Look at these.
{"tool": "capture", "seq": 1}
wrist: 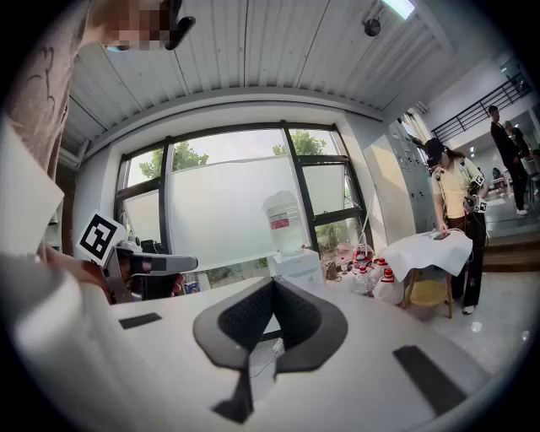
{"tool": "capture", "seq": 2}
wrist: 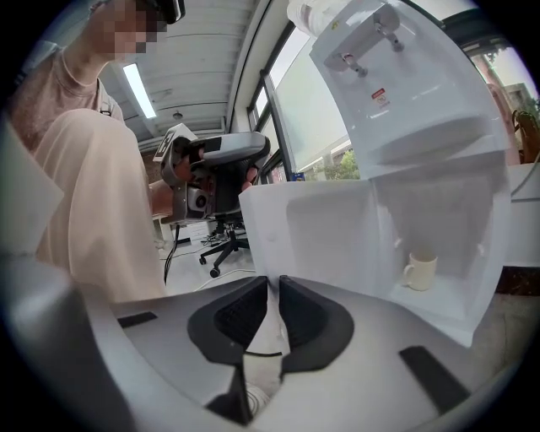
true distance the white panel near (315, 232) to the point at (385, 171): 0.21 metres
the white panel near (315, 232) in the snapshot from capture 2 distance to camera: 0.13 metres
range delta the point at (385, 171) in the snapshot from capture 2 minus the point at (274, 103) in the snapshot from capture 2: -1.23 metres
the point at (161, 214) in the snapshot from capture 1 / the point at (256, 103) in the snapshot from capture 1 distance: 1.79 metres
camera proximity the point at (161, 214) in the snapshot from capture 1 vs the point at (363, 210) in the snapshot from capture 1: the point at (161, 214) in the snapshot from capture 1
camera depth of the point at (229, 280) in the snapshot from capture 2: 0.75 metres
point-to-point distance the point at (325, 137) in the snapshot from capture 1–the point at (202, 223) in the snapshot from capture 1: 2.25 metres
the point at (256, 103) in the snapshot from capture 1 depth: 1.32 metres
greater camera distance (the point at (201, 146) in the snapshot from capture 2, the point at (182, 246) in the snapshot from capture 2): the point at (182, 246) in the snapshot from capture 2
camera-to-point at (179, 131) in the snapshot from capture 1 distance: 1.33 metres
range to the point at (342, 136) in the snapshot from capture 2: 0.84 metres
